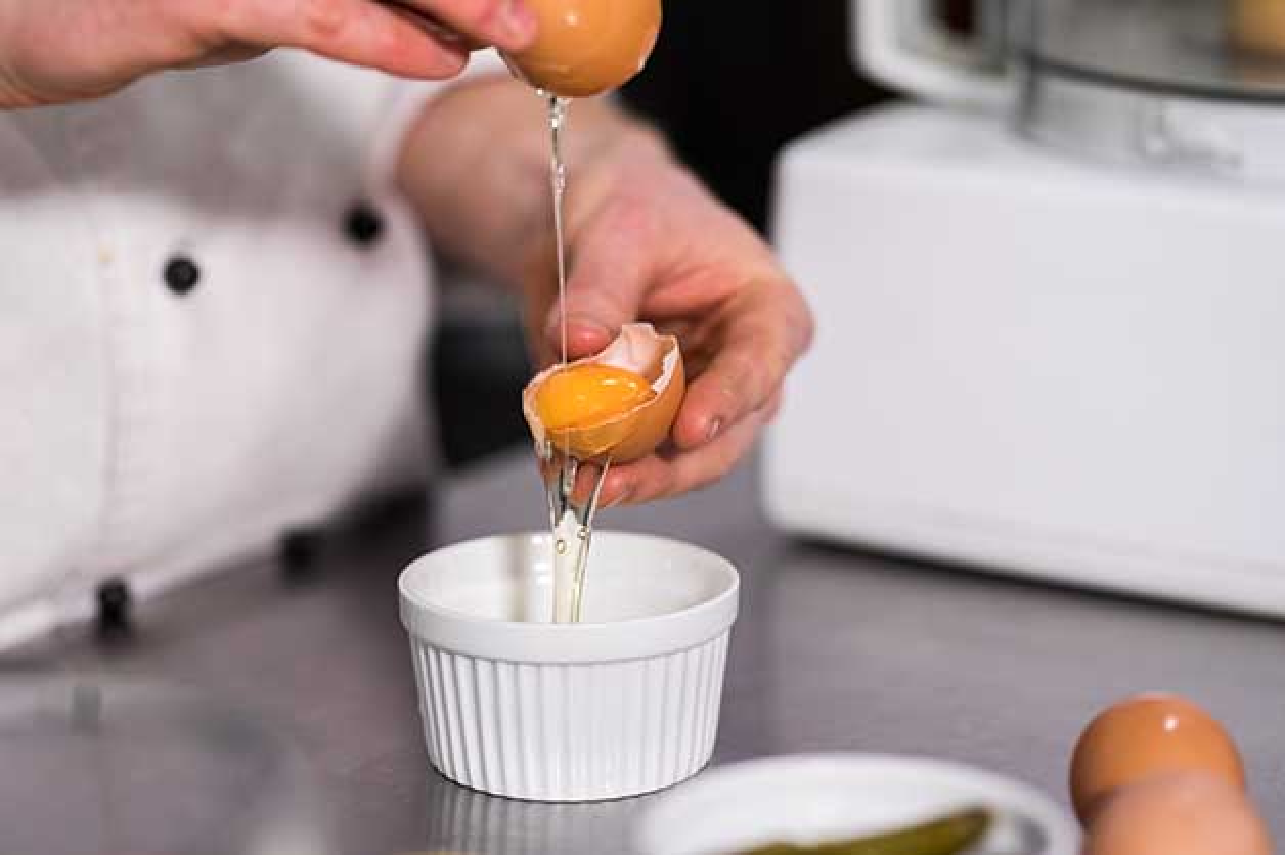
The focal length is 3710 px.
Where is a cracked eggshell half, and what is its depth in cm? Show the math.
Position in the image: (631, 422)
Edges: (537, 446), (682, 354)
Apparent span = √((682 - 537)² + (446 - 354)²) = 172 px
Real span ≈ 4.8 cm
Depth = focal length · real span / apparent span = 3710 · 4.8 / 172 = 103.5 cm
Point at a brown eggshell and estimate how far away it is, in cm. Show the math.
Position in the image: (1148, 747)
Edges: (1071, 763), (1226, 733)
Apparent span = √((1226 - 1071)² + (763 - 733)²) = 158 px
Real span ≈ 4.0 cm
Depth = focal length · real span / apparent span = 3710 · 4.0 / 158 = 93.9 cm
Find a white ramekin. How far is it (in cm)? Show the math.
Position in the image: (569, 671)
Edges: (414, 663), (725, 663)
Apparent span = 725 - 414 = 311 px
Real span ≈ 8.6 cm
Depth = focal length · real span / apparent span = 3710 · 8.6 / 311 = 102.6 cm
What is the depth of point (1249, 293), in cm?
116.9
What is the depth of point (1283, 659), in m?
1.17
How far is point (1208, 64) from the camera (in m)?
1.22
